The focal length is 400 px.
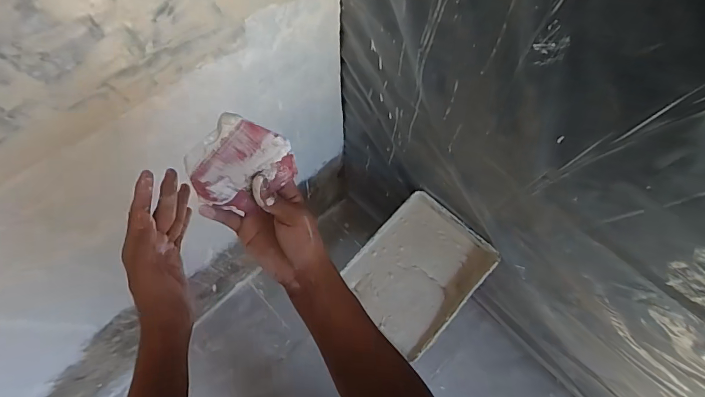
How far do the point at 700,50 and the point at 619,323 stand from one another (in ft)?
1.971

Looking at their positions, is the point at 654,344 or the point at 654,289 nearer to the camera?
the point at 654,289

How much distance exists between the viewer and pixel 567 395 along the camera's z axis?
123.0 centimetres

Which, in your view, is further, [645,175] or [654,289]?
[654,289]

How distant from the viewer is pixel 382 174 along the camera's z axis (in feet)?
3.889

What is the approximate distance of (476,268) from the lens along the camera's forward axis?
1013 millimetres

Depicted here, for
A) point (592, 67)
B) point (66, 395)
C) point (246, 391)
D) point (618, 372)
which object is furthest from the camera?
point (246, 391)

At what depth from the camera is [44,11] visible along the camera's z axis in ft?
1.424

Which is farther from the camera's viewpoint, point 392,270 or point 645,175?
point 392,270

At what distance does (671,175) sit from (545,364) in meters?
0.920

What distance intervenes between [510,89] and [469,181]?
30.5 cm

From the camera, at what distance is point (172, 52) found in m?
0.578

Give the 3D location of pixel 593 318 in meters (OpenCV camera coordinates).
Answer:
(0.522, 0.260, 0.878)

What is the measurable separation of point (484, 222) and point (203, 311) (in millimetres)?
988

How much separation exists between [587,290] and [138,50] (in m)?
0.890

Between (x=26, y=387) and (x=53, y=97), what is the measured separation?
808 millimetres

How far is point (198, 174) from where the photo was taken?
378mm

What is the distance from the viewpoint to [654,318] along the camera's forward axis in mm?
711

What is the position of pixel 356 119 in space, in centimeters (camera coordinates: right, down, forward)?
(1.1, -20.5, 105.5)

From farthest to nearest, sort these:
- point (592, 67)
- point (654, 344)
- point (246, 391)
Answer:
point (246, 391) → point (654, 344) → point (592, 67)

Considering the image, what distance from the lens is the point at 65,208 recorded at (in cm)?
62.7

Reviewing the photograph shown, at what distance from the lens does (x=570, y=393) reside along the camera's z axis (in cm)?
121.7

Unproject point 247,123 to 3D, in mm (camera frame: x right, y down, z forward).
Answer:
(-96, -68, 372)
